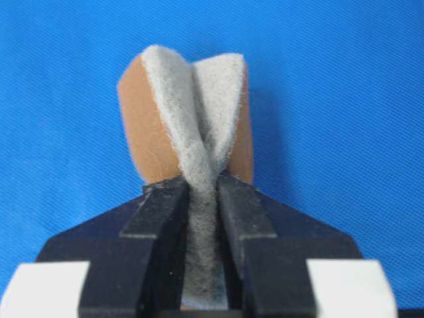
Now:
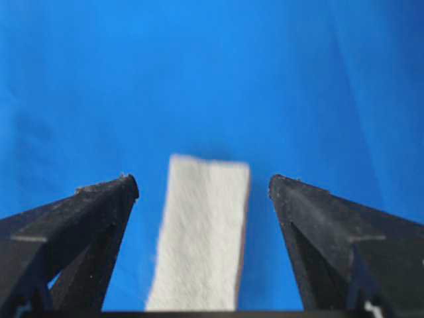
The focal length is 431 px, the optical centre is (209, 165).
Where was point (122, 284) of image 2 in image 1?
hidden
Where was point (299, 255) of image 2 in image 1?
on the gripper
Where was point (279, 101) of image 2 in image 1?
out of view
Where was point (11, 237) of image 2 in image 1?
on the gripper
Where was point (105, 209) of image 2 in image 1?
on the gripper
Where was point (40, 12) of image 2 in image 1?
out of view
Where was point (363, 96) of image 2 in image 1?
out of view
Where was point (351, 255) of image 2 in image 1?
on the gripper
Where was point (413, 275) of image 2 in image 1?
on the gripper
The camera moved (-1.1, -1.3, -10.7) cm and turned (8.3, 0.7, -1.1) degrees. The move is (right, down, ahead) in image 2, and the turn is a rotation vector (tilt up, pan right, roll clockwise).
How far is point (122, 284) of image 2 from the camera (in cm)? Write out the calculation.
Same point in image 1: hidden, so can't triangulate
Depth by eye ≈ 29.4 cm
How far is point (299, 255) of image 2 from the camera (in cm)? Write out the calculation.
Same point in image 1: it moves with the camera, so can't triangulate
Depth by eye ≈ 12.9 cm
